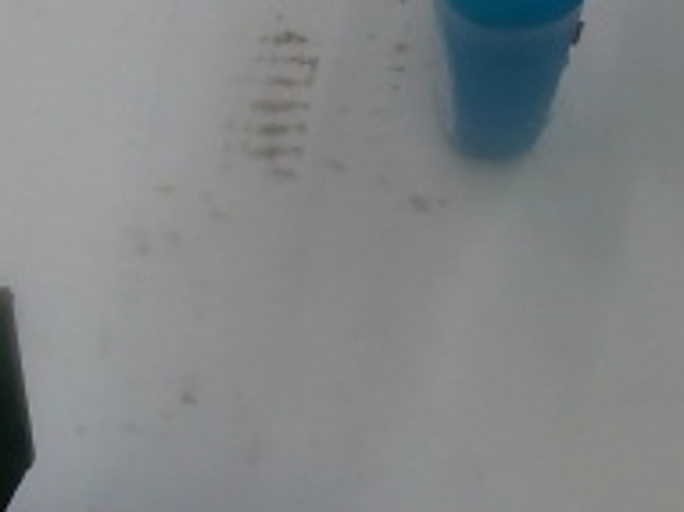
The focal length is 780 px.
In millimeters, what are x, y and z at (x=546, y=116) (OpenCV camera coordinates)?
(84, -57, 327)

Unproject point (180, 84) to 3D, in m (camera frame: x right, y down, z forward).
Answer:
(-0.080, -0.085, 0.387)

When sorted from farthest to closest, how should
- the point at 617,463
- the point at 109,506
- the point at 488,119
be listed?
1. the point at 109,506
2. the point at 617,463
3. the point at 488,119

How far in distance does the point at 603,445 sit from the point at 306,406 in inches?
5.27

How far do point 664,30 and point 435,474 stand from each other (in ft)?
0.73

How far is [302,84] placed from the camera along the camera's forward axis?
0.38m

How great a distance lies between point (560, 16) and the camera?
21.5 centimetres

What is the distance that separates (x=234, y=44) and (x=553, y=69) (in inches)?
7.05

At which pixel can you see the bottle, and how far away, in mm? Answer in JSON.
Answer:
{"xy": [517, 26], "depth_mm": 217}

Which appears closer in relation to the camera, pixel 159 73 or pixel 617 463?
pixel 617 463

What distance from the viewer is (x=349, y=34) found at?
37.7 cm

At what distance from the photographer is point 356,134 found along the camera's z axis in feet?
1.22

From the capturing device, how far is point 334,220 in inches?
14.54

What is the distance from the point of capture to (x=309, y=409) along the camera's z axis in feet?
1.19

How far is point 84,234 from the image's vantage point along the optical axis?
1.269 ft

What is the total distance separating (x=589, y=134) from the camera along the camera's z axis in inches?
14.05

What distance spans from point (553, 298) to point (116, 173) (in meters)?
0.22

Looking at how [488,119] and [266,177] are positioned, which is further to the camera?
[266,177]
